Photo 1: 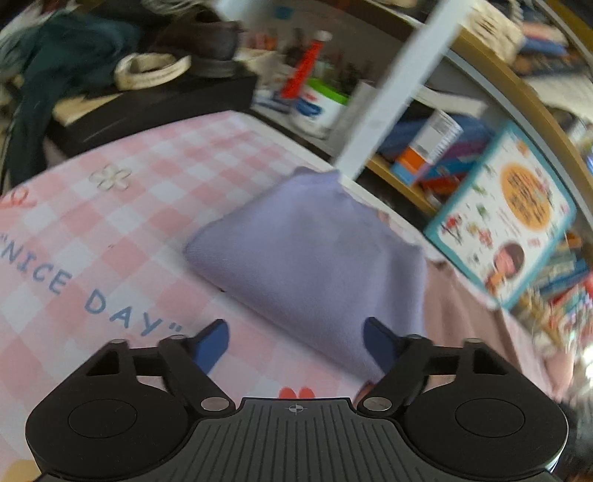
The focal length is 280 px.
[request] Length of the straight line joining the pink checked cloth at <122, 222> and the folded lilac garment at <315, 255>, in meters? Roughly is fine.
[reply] Approx. 0.15 meters
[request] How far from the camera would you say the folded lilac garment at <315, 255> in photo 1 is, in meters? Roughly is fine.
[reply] Approx. 0.21 meters
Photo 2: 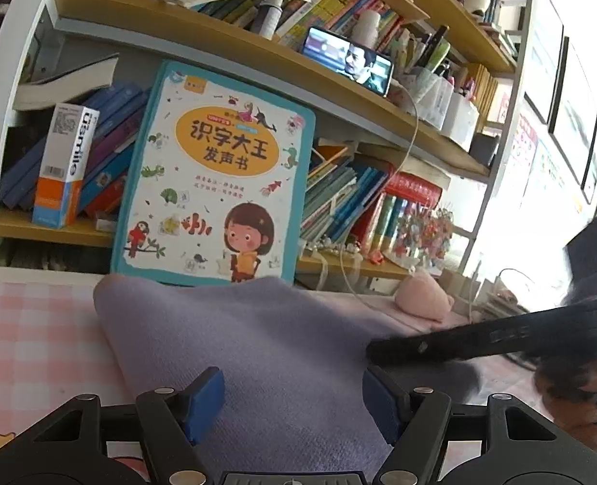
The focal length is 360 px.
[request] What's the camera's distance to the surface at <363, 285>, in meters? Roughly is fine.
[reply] Approx. 0.67 meters
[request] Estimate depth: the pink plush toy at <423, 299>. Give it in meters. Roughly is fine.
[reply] Approx. 0.58 meters
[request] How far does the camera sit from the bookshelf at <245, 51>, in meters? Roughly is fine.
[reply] Approx. 0.44 meters
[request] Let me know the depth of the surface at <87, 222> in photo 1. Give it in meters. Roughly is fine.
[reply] Approx. 0.16 meters
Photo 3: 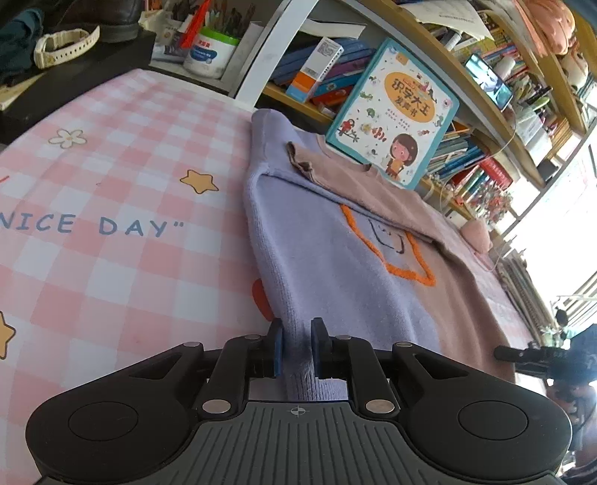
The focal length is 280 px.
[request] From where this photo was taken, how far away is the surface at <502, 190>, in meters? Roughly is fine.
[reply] Approx. 0.74 meters
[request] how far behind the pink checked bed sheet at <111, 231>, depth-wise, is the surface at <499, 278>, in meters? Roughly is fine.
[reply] Approx. 0.49 meters
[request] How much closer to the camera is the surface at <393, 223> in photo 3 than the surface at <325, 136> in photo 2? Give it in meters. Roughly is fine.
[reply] 0.40 meters
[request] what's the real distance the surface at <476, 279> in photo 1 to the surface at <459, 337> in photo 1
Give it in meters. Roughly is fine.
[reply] Approx. 0.23 meters
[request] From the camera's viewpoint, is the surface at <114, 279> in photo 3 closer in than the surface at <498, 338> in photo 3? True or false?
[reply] True
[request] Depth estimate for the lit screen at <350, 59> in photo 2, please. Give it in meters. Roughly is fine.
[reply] Approx. 0.51 meters
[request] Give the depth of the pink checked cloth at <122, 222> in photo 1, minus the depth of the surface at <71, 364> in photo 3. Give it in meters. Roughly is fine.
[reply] 0.09 meters
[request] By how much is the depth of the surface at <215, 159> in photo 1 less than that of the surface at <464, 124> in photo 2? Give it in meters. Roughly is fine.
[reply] 0.36 meters
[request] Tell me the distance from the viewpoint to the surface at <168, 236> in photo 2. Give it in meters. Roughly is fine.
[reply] Approx. 0.41 meters
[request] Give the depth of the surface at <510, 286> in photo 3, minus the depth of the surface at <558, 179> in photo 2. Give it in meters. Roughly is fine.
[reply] -1.19 meters
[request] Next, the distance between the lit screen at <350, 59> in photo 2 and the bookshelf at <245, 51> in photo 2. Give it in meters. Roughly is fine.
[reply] Approx. 0.17 meters
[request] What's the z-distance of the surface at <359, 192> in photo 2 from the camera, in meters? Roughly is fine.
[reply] Approx. 0.68 meters
